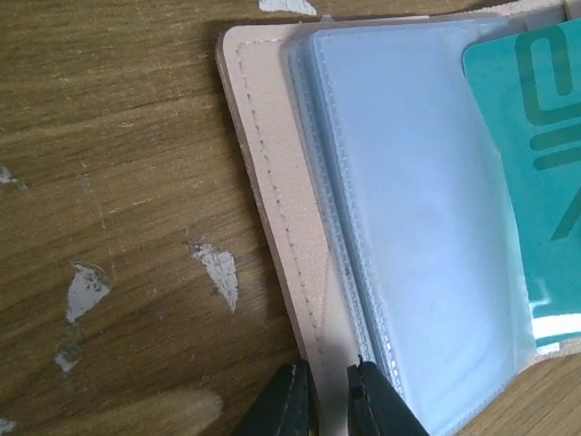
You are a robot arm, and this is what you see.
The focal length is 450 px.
[request] Which horizontal direction should the teal credit card near (574, 95) be moved so that it is in the centre of the image, not off to one side?
[reply] Left
[request] To widen the gripper's gap from the beige card holder near (256, 84), is a move to the left or to the right needed?
[reply] Right
